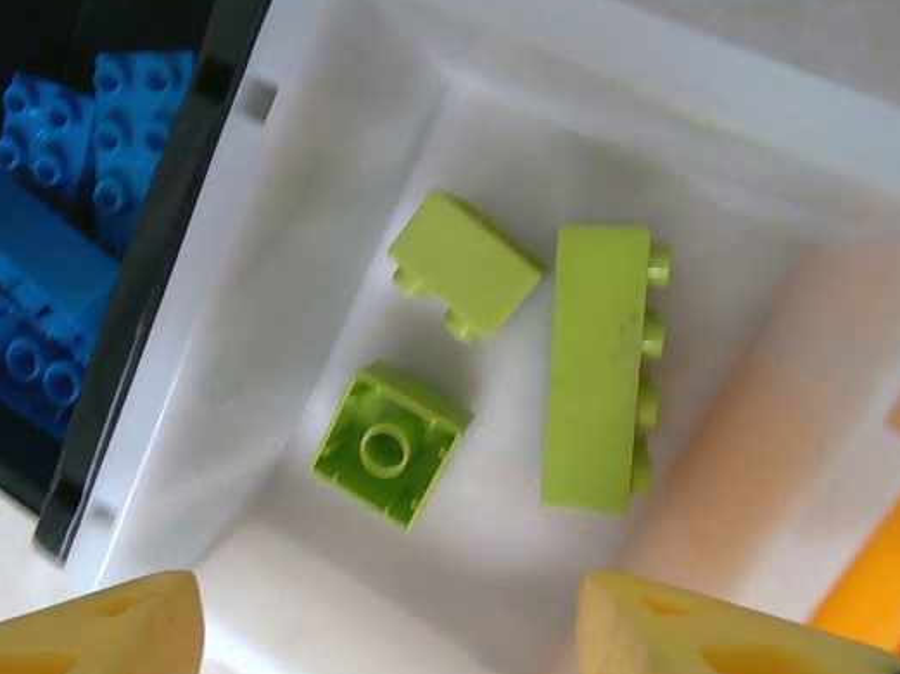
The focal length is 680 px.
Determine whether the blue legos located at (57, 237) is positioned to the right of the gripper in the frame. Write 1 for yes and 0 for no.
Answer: 0
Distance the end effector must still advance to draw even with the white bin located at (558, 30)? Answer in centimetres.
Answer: 4.3 centimetres
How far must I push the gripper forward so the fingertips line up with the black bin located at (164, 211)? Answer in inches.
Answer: 2.2 inches
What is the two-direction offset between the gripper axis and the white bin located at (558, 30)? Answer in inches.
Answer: 1.0 inches right; 2.8 inches up
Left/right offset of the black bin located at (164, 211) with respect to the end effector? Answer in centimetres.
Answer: 4.1 centimetres left
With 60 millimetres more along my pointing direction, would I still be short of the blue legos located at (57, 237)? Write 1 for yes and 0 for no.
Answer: 1
